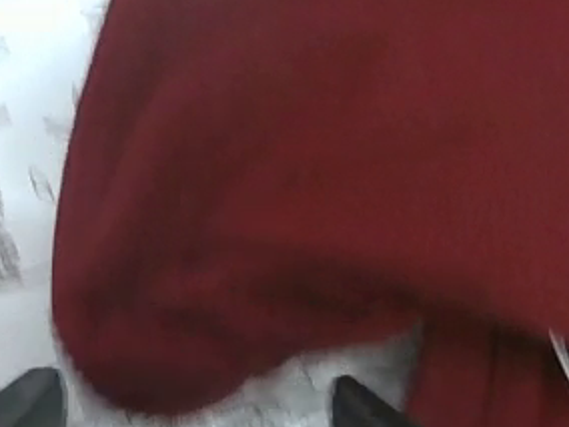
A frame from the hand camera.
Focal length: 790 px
From the viewpoint of this photo, point (115, 61) is 13.6 centimetres away.
Point (291, 381) has a depth from the camera of 18.3 centimetres.
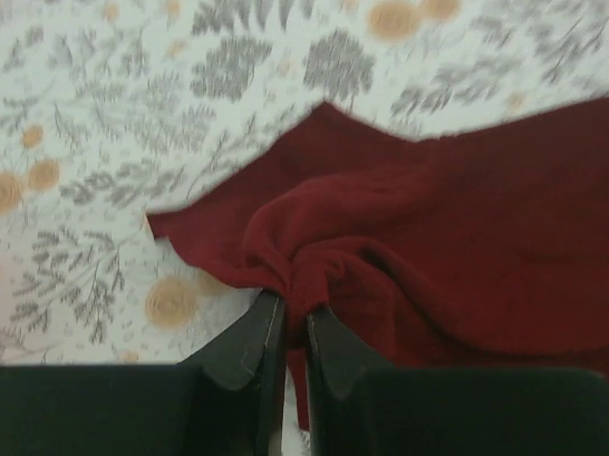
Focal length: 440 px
From the viewpoint of this photo, point (457, 221) is 30.3 centimetres away.
Point (75, 128) has a depth from the camera of 36.9 centimetres.
